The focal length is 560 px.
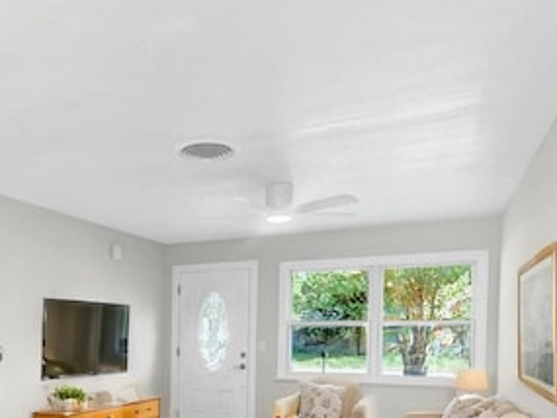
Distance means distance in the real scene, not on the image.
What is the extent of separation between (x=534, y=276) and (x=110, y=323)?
13.3 feet

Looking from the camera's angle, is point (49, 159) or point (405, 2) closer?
point (405, 2)

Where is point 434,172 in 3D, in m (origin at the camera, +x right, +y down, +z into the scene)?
(1.04, -0.21, 4.41)

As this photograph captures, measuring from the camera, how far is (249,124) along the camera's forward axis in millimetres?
3216

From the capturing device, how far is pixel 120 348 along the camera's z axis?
19.8 ft

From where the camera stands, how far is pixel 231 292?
7.02 meters

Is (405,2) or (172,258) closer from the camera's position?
(405,2)

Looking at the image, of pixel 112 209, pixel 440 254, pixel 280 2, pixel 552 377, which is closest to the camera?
pixel 280 2

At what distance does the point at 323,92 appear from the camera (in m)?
2.88

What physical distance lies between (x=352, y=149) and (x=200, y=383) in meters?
4.28

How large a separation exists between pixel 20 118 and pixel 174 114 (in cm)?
83

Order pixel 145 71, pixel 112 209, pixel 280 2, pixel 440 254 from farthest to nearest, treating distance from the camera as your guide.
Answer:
1. pixel 440 254
2. pixel 112 209
3. pixel 145 71
4. pixel 280 2

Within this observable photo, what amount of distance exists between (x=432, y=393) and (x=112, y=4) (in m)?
5.45

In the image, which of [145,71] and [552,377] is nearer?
[145,71]

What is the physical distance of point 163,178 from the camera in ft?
13.8

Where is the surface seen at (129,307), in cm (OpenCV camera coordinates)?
(-176, 116, 637)

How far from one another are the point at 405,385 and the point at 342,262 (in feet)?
4.95

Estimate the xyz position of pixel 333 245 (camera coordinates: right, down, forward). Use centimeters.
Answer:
(57, 46, 680)

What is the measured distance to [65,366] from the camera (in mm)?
5065

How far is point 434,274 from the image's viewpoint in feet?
21.5

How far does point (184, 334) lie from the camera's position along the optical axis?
708 cm

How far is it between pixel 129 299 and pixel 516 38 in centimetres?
501

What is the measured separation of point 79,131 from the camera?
3185 millimetres
